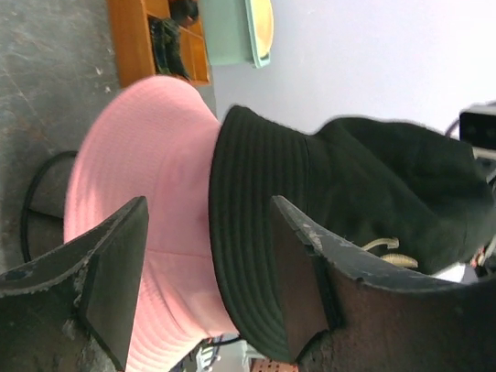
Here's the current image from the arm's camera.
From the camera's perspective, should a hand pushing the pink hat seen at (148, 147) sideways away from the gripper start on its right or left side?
Right

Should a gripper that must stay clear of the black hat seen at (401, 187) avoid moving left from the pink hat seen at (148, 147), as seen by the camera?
No

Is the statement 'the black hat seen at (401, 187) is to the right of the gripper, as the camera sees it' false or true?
True

